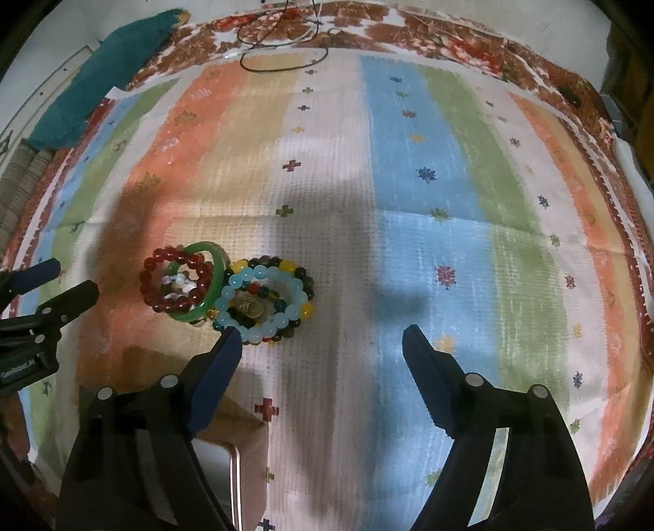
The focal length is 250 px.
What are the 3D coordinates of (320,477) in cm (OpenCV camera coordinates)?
(-0.4, 15.4, 13.7)

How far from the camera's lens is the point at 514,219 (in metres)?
0.218

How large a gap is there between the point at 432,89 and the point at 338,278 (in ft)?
1.207

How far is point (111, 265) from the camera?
20.2cm

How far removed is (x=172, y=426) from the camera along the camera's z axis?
2.00 inches

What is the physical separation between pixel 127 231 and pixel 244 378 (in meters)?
0.210

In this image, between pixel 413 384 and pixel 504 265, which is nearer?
pixel 413 384

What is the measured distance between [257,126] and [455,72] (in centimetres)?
43.1

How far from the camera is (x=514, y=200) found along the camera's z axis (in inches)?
8.98

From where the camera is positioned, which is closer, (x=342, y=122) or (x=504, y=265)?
(x=504, y=265)

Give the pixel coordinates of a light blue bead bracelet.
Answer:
[261, 302]

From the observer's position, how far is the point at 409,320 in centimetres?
18.3

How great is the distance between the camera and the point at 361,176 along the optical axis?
0.234 meters

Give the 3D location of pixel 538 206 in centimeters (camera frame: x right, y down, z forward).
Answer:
(27.1, -7.8, 22.8)

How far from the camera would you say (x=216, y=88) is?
31.8 cm

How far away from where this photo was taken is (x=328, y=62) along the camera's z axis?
13.34 inches

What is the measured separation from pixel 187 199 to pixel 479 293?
299 millimetres
